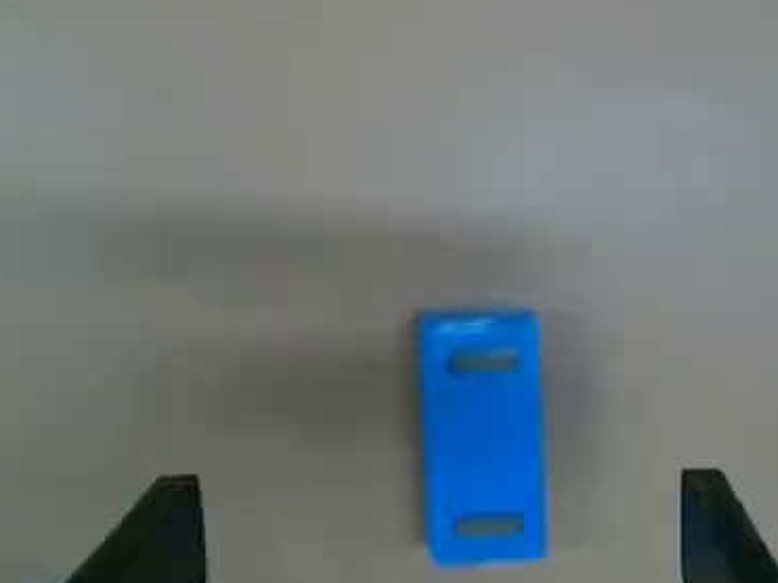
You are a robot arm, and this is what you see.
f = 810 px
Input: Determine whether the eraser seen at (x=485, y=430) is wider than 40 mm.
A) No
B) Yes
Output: B
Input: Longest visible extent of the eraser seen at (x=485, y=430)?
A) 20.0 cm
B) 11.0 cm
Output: B
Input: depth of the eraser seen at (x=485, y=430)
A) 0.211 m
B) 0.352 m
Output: B
